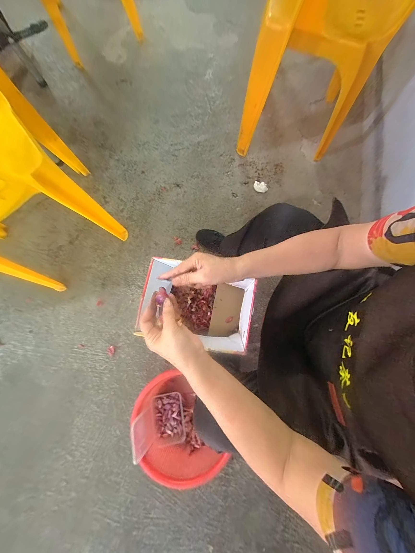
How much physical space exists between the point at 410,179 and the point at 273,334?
788mm

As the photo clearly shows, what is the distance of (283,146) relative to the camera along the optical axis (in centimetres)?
92.6

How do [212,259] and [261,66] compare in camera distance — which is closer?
[212,259]

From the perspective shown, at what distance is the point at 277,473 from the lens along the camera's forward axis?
0.856 ft

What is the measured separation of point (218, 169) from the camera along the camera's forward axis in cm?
93.0

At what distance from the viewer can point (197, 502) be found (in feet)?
2.273

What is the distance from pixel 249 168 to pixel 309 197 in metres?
0.318

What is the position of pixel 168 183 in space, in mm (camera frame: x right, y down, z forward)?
(-188, -451, 921)

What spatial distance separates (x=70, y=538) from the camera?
2.197 ft

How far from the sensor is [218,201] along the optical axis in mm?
910

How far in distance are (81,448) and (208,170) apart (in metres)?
1.280

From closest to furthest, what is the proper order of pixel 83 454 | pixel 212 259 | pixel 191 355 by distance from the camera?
pixel 191 355 < pixel 212 259 < pixel 83 454

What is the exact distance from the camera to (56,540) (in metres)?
0.670

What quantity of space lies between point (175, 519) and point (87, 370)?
61.9cm

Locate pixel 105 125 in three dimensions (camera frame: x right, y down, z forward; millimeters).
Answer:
(-523, -779, 981)

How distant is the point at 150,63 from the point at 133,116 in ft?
0.873

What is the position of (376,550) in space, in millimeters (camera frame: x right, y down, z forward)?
(146, 237, 165)

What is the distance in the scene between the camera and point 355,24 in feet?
1.963

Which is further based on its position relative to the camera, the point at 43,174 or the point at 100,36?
the point at 100,36

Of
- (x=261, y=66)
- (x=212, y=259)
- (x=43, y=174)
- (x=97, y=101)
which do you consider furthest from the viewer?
(x=97, y=101)

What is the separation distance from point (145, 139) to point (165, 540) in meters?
1.649

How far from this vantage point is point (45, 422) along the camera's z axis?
28.75 inches
